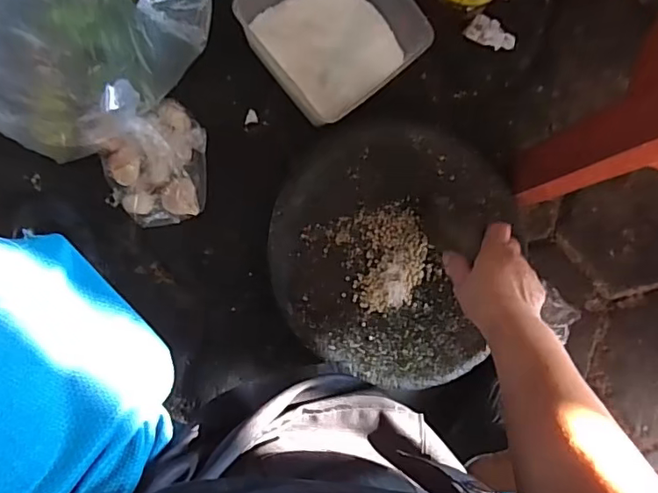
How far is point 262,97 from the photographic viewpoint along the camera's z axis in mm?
674

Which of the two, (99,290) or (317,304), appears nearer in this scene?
(99,290)

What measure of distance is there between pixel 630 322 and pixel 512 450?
1.404 ft

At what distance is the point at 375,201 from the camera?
632mm

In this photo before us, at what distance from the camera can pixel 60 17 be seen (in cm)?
45.9

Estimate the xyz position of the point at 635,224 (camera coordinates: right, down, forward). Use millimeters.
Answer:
(408, -25, 742)

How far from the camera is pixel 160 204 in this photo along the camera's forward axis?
1.996ft

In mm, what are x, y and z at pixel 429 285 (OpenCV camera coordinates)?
(118, 49, 636)

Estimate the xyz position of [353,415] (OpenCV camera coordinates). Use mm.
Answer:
(18, 127, 386)

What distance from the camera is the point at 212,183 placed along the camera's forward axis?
2.081ft

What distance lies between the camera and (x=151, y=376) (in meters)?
0.34

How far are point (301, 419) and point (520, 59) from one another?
576 millimetres

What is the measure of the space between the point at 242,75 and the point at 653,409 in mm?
695

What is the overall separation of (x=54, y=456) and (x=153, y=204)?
39.0 cm

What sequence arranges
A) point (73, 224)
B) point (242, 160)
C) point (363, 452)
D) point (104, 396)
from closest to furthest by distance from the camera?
point (104, 396), point (363, 452), point (73, 224), point (242, 160)

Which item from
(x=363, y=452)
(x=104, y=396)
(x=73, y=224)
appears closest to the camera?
(x=104, y=396)

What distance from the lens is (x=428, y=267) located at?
638 millimetres

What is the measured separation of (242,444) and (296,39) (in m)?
0.49

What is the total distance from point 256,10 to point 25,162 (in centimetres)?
30.9

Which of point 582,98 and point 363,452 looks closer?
point 363,452

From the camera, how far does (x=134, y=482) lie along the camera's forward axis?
0.917 feet

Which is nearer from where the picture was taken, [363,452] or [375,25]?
[363,452]

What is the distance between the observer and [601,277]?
0.73 m
